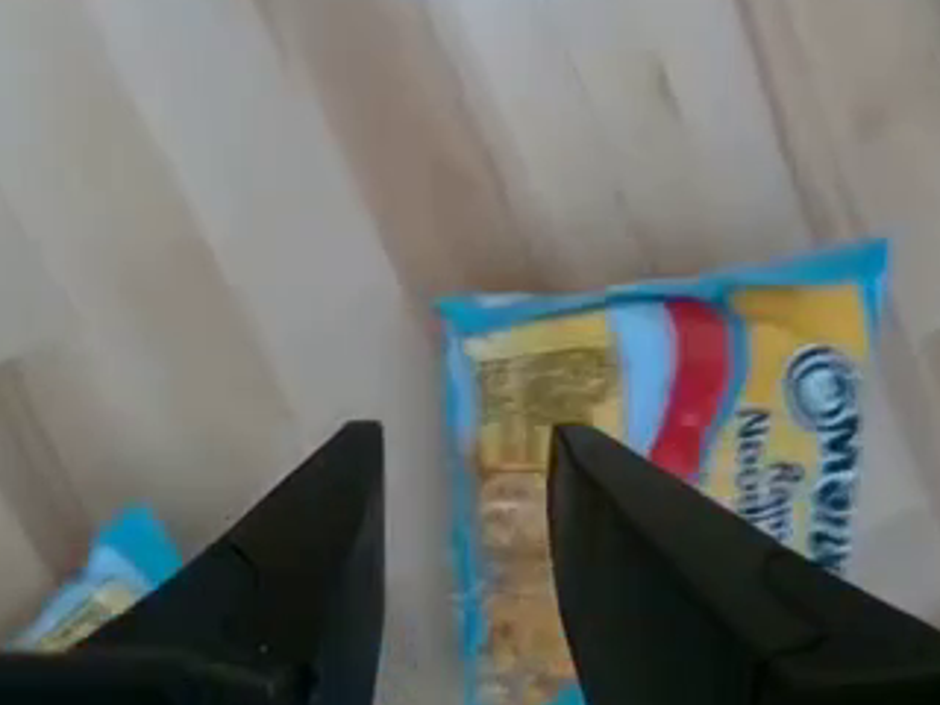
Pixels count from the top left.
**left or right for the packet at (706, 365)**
Right.

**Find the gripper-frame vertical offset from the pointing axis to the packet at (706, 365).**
38 millimeters down.

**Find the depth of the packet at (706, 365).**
228 millimeters.

